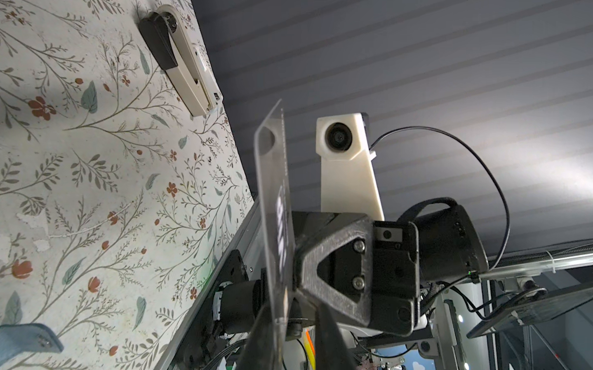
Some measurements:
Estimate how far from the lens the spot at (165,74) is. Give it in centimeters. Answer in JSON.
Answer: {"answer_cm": 39.3}
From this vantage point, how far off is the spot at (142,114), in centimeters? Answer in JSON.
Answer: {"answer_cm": 33.0}
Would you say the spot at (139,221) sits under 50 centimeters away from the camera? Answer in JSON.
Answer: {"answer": true}
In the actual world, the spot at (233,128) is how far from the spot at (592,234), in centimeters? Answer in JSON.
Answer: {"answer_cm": 84.5}
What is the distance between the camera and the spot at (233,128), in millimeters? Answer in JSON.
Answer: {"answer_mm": 642}
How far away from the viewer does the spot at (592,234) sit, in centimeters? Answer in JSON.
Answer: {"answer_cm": 63.9}
